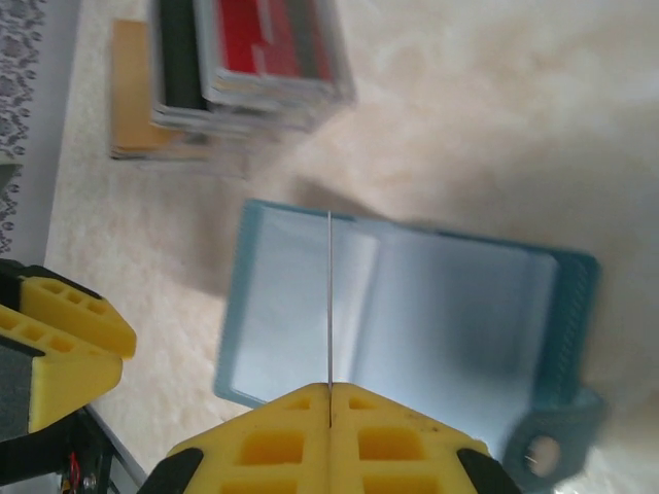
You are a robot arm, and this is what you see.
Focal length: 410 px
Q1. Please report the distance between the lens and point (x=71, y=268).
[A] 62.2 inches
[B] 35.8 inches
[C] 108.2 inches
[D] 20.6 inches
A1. D

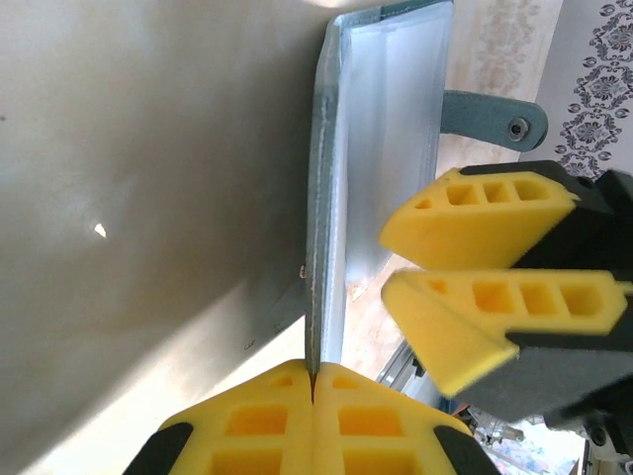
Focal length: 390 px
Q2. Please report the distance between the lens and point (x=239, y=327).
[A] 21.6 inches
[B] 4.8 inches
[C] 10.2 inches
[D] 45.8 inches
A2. B

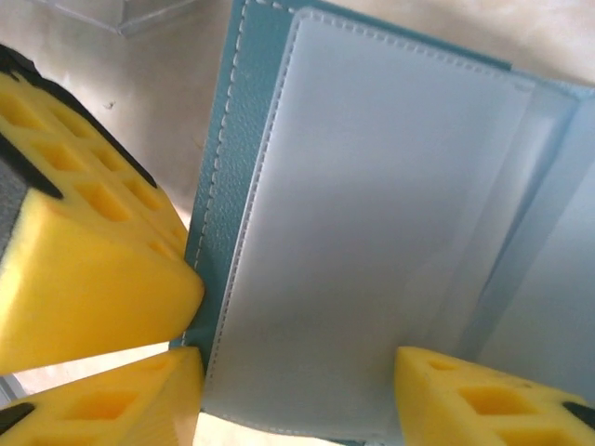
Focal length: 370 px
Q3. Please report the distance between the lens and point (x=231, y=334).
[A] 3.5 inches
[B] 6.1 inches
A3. A

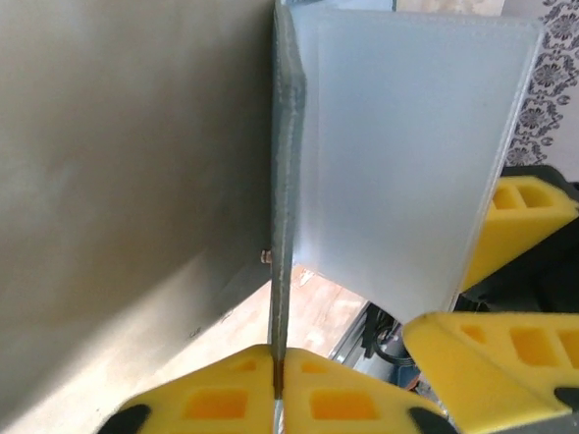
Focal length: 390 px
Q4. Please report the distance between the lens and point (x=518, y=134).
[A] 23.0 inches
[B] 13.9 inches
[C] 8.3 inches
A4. A

